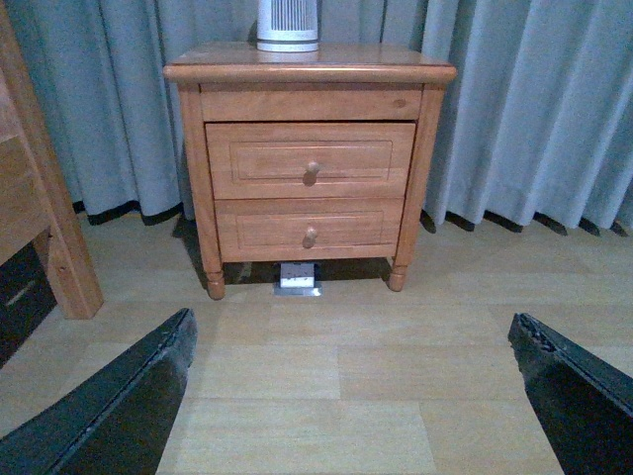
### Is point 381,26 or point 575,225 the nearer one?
Point 381,26.

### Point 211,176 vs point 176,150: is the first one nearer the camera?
Yes.

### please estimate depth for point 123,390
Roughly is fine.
7 centimetres.

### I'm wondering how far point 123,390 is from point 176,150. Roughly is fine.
108 centimetres.

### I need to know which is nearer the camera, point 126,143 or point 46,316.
Point 46,316.

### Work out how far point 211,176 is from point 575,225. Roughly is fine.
100 centimetres.

